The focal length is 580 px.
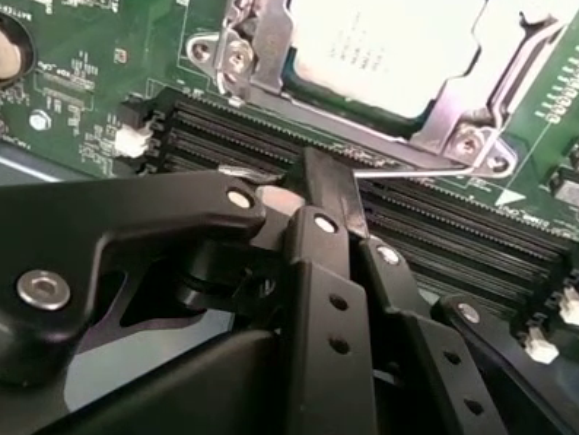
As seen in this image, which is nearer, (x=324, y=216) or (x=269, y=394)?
(x=269, y=394)

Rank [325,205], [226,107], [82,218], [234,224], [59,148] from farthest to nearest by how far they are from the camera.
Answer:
[59,148]
[226,107]
[325,205]
[234,224]
[82,218]

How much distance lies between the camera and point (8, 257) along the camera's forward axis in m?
0.074

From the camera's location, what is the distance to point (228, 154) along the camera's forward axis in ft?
0.629

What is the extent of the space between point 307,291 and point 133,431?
0.123 ft

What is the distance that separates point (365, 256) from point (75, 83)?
0.123 m

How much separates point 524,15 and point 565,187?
5.2 cm

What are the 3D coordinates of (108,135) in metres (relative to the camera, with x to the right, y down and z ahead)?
(-0.064, -0.029, 0.202)

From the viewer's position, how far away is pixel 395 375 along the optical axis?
0.099 m

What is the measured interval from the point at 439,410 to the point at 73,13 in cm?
15.8

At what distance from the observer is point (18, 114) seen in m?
0.206

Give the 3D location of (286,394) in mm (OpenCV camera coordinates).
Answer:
(0, 22, 72)

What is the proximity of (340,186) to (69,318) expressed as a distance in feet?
0.298

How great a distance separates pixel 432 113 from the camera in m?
0.163

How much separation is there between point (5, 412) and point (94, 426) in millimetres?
13

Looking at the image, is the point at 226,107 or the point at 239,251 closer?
the point at 239,251

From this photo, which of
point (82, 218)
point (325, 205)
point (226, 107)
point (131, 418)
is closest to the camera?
point (131, 418)

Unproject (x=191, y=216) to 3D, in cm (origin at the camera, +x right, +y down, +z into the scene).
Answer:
(-1.7, 0.0, 10.3)

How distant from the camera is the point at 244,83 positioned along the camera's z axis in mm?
173

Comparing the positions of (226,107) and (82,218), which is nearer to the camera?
(82,218)

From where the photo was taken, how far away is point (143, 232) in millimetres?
94

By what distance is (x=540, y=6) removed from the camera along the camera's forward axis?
0.142m

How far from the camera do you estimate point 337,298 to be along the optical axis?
0.097 meters
